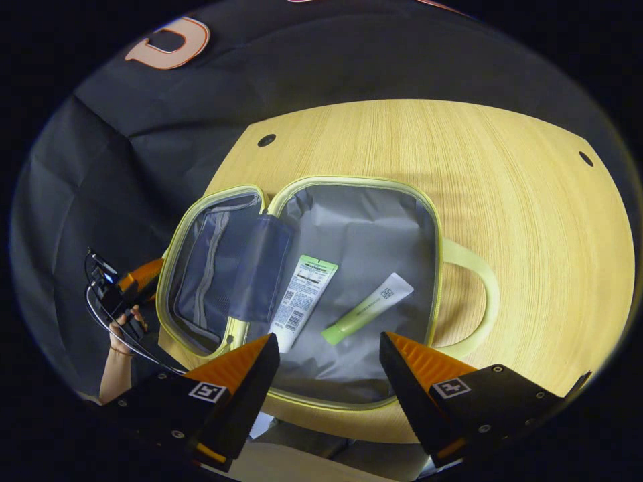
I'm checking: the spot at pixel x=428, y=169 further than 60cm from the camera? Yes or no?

no

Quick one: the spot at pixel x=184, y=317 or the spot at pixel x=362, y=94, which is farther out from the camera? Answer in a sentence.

Between the spot at pixel x=362, y=94 and the spot at pixel x=184, y=317, the one lying at greater depth is the spot at pixel x=362, y=94.

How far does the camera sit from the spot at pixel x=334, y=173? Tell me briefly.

The depth at the spot at pixel x=334, y=173 is 37.7cm.

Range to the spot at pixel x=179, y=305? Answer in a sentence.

From where the picture was taken, the spot at pixel x=179, y=305 is about 33.8cm away.

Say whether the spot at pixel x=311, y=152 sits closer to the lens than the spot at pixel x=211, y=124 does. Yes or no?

yes

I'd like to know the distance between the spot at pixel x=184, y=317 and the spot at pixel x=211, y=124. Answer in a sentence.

Between the spot at pixel x=184, y=317 and the spot at pixel x=211, y=124, the distance is 63.8cm.

